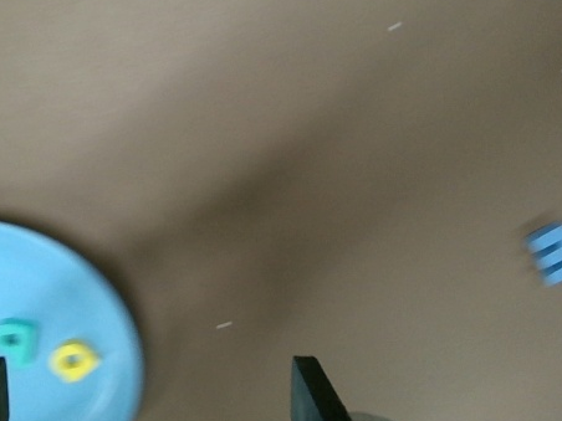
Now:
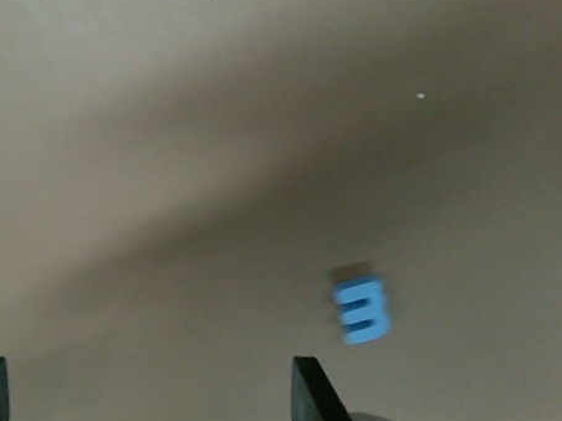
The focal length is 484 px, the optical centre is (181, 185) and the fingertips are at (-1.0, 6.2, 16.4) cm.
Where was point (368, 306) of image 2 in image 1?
[560, 248]
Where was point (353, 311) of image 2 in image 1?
[547, 256]
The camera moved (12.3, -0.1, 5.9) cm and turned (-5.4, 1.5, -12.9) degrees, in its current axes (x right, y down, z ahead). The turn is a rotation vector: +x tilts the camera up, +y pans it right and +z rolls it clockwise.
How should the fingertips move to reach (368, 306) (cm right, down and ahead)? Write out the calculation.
In image 1: (560, 248)
Lens distortion: small
Corrected for the turn = (560, 248) rotated by (5.4, -1.5, 12.9) degrees = (517, 280)
Disparity in x = 517 - 368 = 149 px
Pixels from centre = 517 - 181 = 336 px
Depth = (focal length * move right - pixels from centre * move ahead) / disparity = (484 * 12.3 - 336 * 5.9) / 149 = (5953.2 - 1982.4) / 149 = 3970.8 / 149 = 26.6 cm
Right of the camera = (x - centre x) * depth / focal length = (368 - 181) * 26.6 / 484 = 10.3 cm
Down from the camera = (y - centre y) * depth / focal length = (306 - 185) * 26.6 / 484 = 6.7 cm
From the fingertips = (right, down, depth) - fingertips = (10.3, 6.7, 26.6) - (-1.0, 6.2, 16.4) = (11.3, 0.5, 10.2) cm
Between the fingers? no
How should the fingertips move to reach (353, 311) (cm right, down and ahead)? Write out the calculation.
In image 1: (547, 256)
Lens distortion: small
Corrected for the turn = (547, 256) rotated by (5.4, -1.5, 12.9) degrees = (503, 285)
Disparity in x = 503 - 353 = 150 px
Pixels from centre = 503 - 181 = 322 px
Depth = (focal length * move right - pixels from centre * move ahead) / disparity = (484 * 12.3 - 322 * 5.9) / 150 = (5953.2 - 1899.8) / 150 = 4053.4 / 150 = 27.0 cm
Right of the camera = (x - centre x) * depth / focal length = (353 - 181) * 27.0 / 484 = 9.6 cm
Down from the camera = (y - centre y) * depth / focal length = (311 - 185) * 27.0 / 484 = 7.0 cm
From the fingertips = (right, down, depth) - fingertips = (9.6, 7.0, 27.0) - (-1.0, 6.2, 16.4) = (10.6, 0.8, 10.6) cm
Between the fingers? no
